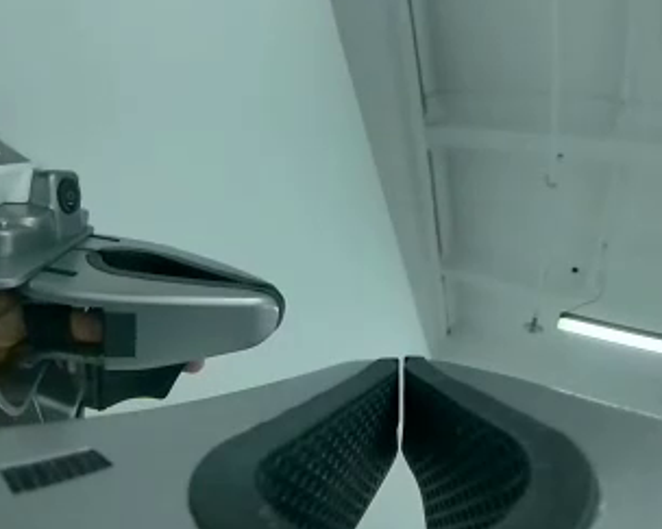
Q: Give me the depth of point (586, 297).
A: 2.53 m.
Q: is point (504, 173) nearer to camera compared to point (273, 92)
Return a boolean.
A: False
Q: is point (438, 83) further away than 5 m from cam
Return a boolean.
A: False
Q: distance from camera to point (477, 146)?
A: 2.14 m.
Q: Distance of point (628, 31) from the lens?
A: 1.08 m.
